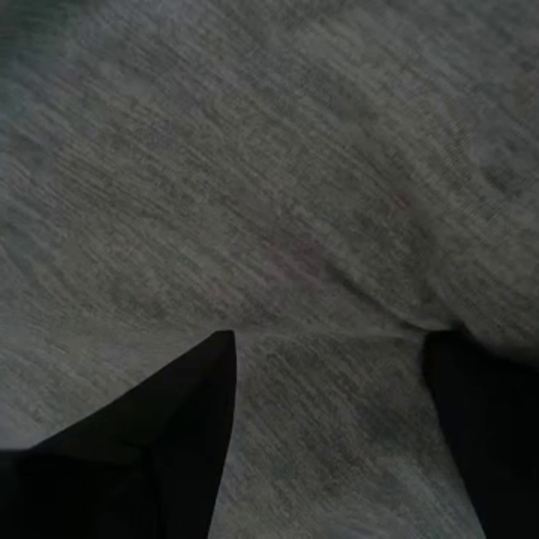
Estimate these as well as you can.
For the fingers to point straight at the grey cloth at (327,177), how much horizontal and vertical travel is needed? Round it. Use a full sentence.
Aligning the claw with the grey cloth at (327,177) in the gripper frame takes 0 centimeters left and 4 centimeters up.
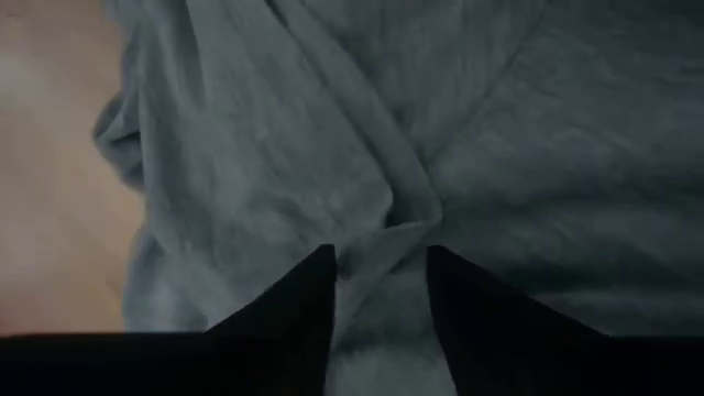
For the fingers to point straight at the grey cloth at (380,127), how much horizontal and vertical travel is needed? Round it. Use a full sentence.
Aligning the claw with the grey cloth at (380,127) in the gripper frame takes 0 centimeters left and 4 centimeters up.
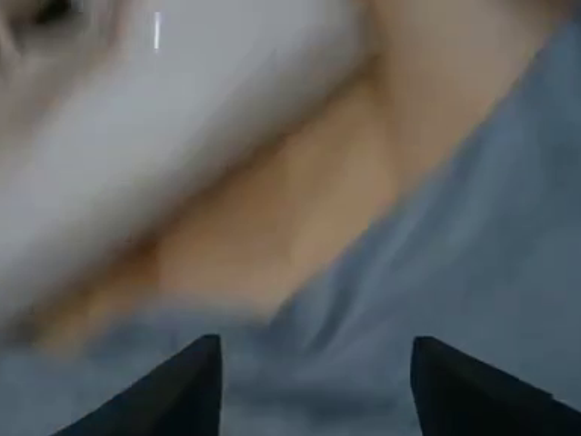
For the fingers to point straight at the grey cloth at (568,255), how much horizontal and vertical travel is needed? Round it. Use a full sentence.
Aligning the claw with the grey cloth at (568,255) in the gripper frame takes 8 centimeters right and 1 centimeter up.
